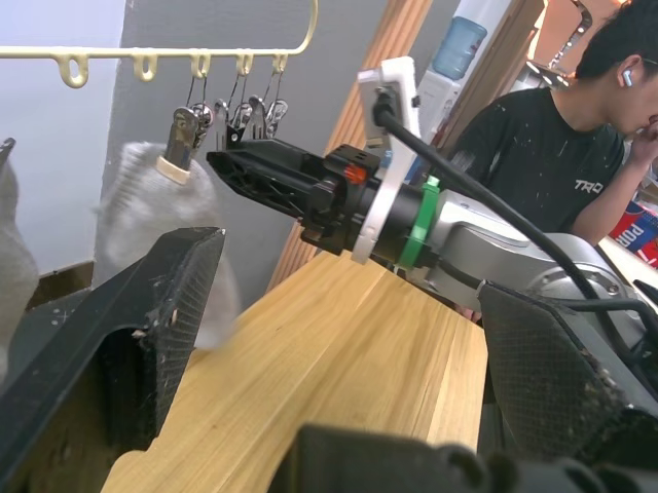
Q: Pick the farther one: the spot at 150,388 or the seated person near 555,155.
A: the seated person near 555,155
